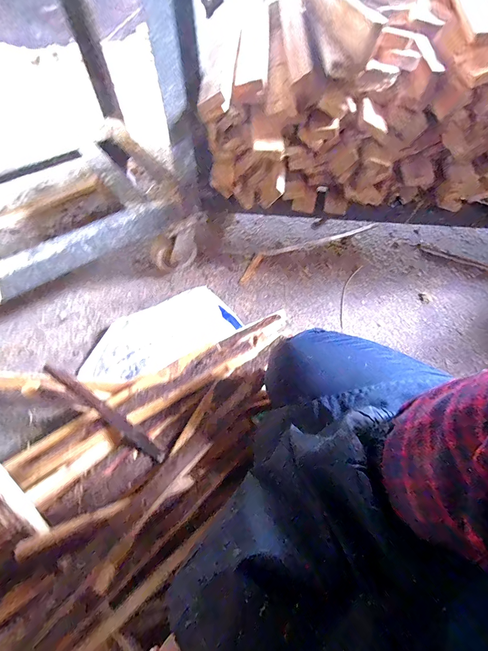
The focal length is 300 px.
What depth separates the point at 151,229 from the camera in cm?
68.6

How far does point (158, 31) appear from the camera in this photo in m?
0.47

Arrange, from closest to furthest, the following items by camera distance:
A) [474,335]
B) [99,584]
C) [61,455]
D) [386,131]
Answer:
[99,584], [61,455], [386,131], [474,335]

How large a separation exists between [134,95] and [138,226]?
395 millimetres

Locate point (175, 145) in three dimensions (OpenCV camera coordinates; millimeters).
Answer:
(-134, -353, 590)

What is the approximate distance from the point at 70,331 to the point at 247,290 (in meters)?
0.46

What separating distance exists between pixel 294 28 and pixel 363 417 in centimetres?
75.0

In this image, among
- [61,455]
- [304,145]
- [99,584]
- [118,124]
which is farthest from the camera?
[118,124]

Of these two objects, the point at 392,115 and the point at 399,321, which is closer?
the point at 392,115

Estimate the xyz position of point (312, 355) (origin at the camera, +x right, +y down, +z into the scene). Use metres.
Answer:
(0.089, 0.038, 0.390)

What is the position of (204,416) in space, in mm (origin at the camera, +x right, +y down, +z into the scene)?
(-64, 148, 488)

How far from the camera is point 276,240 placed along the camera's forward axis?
0.93 m

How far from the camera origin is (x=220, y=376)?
518 mm

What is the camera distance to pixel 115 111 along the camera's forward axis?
2.721 feet

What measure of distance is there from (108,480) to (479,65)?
0.90 m

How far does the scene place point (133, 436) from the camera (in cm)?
47.6

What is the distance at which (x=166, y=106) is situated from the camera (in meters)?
0.54

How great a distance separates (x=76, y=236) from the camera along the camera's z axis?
0.62 metres

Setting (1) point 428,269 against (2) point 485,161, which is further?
(1) point 428,269

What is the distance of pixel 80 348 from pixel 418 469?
2.422 ft

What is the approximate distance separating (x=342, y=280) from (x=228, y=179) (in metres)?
0.41

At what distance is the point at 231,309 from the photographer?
30.81 inches

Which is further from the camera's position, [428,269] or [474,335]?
[428,269]
